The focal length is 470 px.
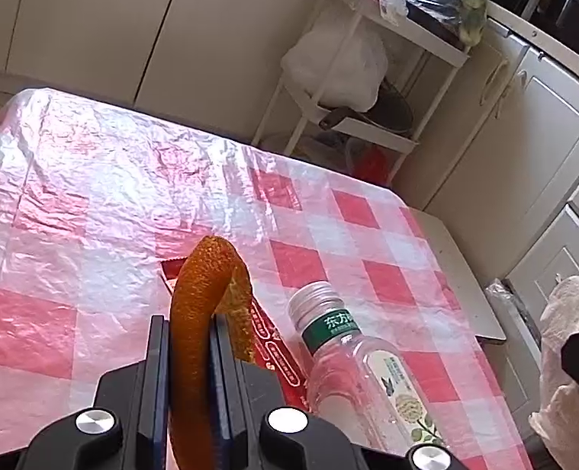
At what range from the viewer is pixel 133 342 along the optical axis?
281mm

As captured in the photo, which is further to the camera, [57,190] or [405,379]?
[57,190]

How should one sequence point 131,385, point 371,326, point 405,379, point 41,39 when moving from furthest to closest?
point 41,39, point 371,326, point 405,379, point 131,385

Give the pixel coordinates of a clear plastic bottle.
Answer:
(369,386)

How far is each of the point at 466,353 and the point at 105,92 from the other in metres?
1.11

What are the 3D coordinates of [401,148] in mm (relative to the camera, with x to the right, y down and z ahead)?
(312, -228, 1245)

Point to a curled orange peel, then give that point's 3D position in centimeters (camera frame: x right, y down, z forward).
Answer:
(189, 281), at (-2.5, 1.2, 11.9)

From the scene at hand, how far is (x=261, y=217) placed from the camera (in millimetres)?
459

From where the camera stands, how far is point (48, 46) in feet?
3.39

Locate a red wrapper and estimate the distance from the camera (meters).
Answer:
(273, 348), 0.339 meters

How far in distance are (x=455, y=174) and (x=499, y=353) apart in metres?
0.47

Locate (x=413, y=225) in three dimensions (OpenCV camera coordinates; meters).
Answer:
(0.166, -0.011, 0.610)

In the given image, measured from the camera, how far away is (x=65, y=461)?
6.3cm

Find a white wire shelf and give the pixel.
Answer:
(408, 29)

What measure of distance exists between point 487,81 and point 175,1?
0.83 meters

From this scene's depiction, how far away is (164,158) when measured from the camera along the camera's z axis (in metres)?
0.45

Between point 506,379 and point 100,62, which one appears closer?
point 506,379

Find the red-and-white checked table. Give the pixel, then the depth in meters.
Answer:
[70, 250], 0.306 meters

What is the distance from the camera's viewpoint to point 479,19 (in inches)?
39.03

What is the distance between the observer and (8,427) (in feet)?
0.64

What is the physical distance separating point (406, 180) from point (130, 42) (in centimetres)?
85.3

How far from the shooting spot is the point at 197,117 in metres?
1.29
